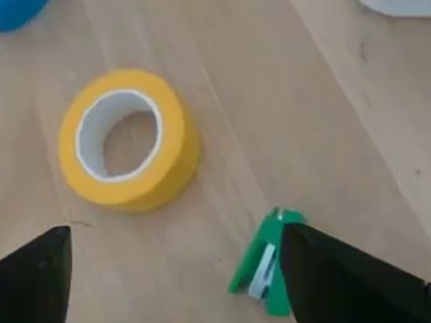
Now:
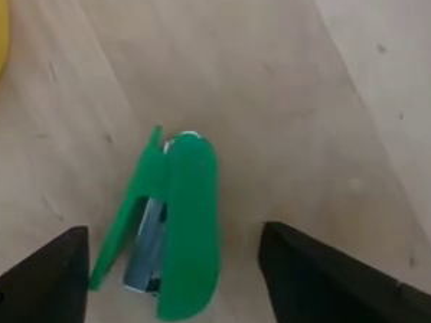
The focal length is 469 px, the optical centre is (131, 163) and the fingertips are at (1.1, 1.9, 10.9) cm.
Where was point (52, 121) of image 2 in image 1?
[218, 204]
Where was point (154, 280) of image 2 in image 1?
[266, 292]
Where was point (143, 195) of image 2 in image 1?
[264, 241]
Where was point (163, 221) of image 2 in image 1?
[274, 258]
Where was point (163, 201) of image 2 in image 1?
[275, 246]
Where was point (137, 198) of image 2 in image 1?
[261, 242]
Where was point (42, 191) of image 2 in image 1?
[209, 241]
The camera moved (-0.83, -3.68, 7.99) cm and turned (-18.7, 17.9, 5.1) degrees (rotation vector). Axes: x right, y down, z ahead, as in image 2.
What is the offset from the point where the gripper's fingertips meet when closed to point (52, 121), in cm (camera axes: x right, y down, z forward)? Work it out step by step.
Match in image 1: (218, 204)
Lens distortion: small
With the camera's turn undone = (218, 204) rotated by (18.7, -17.9, -5.1) degrees = (66, 46)
Parallax in y = 46 − 121 = -75 px
Pixels from centre = 46 − 163 = -117 px
Depth = (focal length × move down − pixels from centre × move ahead) / parallax = (469 × (-3.68) − (-117) × 7.99) / (-75) = (-1725.92 − (-934.83)) / (-75) = -791.09 / (-75) = 10.5 cm
Right of the camera = (x − centre x) × depth / focal length = (52 − 131) × 10.5 / 469 = -1.8 cm
Down from the camera = (y − centre y) × depth / focal length = (121 − 163) × 10.5 / 469 = -0.9 cm
From the fingertips = (right, down, depth) − fingertips = (-1.8, -0.9, 10.5) − (1.1, 1.9, 10.9) = (-2.9, -2.8, -0.4) cm
Would the fingertips close on that exact spot? no
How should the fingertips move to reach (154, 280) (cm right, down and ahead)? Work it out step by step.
Match in image 1: (266, 292)
Lens distortion: small
With the camera's turn undone = (266, 292) rotated by (18.7, -17.9, -5.1) degrees = (117, 128)
Parallax in y = 128 − 280 = -152 px
Pixels from centre = 128 − 163 = -35 px
Depth = (focal length × move down − pixels from centre × move ahead) / parallax = (469 × (-3.68) − (-35) × 7.99) / (-152) = (-1725.92 − (-279.65)) / (-152) = -1446.27 / (-152) = 9.5 cm
Right of the camera = (x − centre x) × depth / focal length = (154 − 131) × 9.5 / 469 = 0.5 cm
Down from the camera = (y − centre y) × depth / focal length = (280 − 163) × 9.5 / 469 = 2.4 cm
From the fingertips = (right, down, depth) − fingertips = (0.5, 2.4, 9.5) − (1.1, 1.9, 10.9) = (-0.6, 0.5, -1.4) cm
Would the fingertips close on that exact spot? yes
